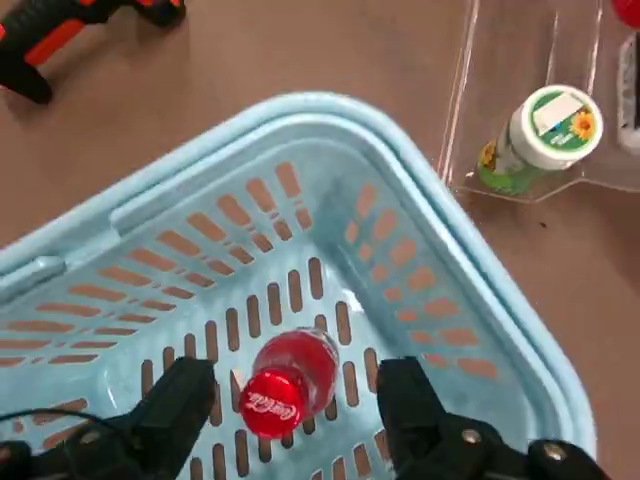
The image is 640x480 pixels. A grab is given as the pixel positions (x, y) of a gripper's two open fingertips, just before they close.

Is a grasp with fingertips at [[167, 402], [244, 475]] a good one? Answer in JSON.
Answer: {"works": false, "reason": "misses"}

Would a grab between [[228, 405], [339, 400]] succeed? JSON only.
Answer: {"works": true}

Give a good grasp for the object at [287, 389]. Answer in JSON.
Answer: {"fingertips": [[254, 344], [331, 416]]}

